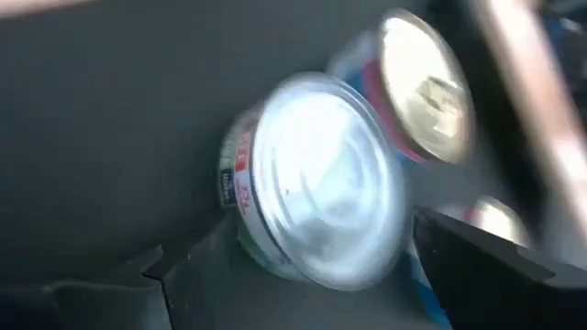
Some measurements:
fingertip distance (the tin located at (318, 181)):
13 mm
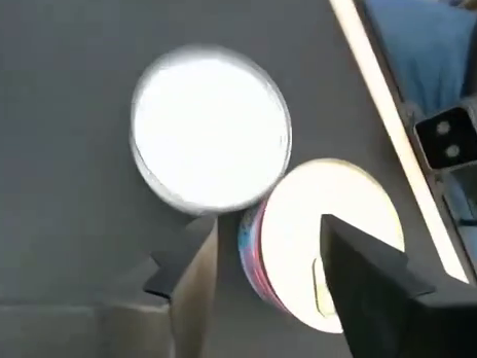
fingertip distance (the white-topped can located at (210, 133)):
85 mm
